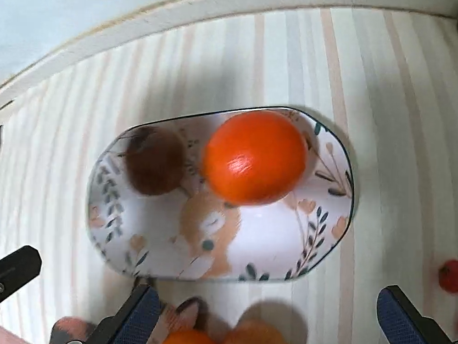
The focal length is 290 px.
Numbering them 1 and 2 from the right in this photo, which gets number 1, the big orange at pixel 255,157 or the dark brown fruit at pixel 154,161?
the big orange
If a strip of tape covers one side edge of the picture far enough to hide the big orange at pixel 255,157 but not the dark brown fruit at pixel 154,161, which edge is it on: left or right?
right
